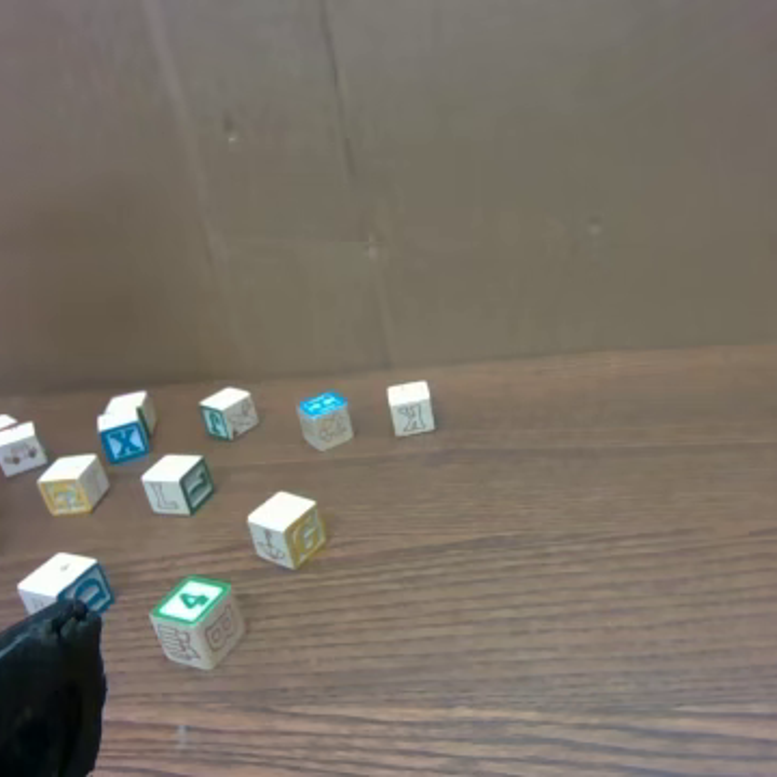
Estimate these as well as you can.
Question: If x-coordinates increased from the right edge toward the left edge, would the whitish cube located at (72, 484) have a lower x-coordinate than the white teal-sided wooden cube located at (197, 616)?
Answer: No

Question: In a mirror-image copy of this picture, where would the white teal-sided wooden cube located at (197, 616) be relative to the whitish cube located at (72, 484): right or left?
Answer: Left

